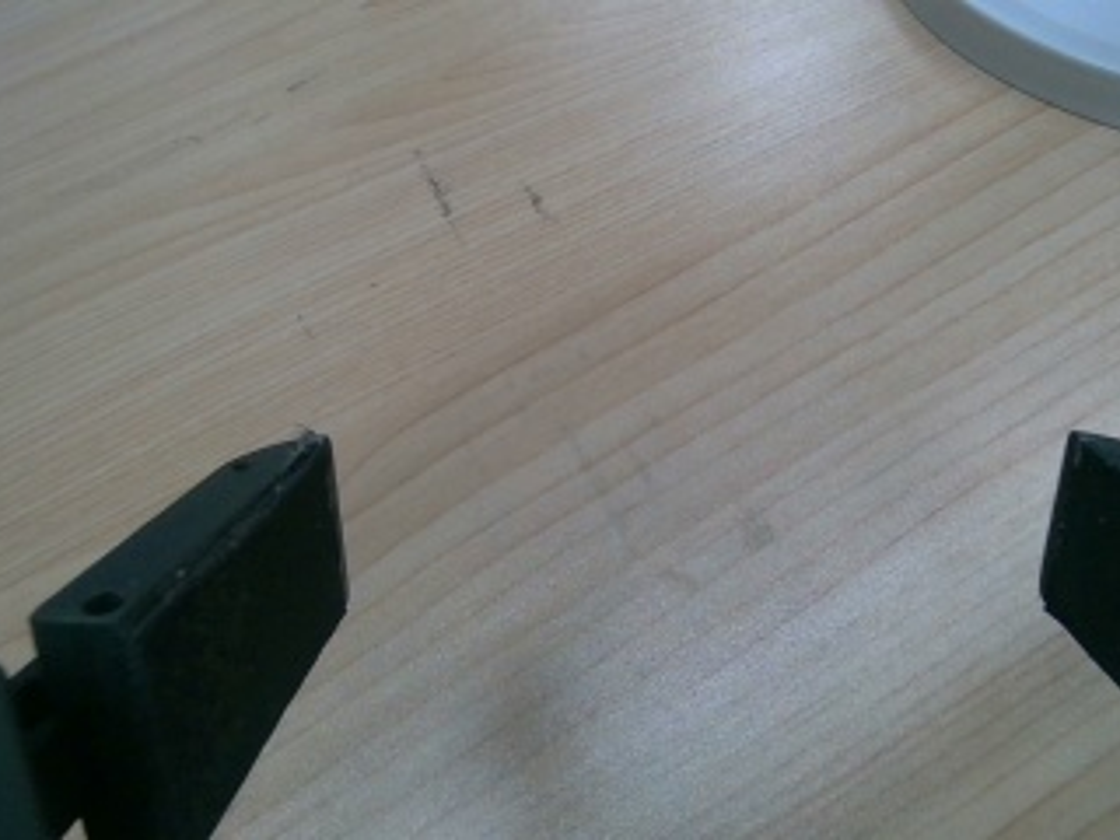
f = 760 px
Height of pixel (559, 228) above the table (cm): 0.0
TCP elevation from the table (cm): 2.9
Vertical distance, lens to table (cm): 13.0
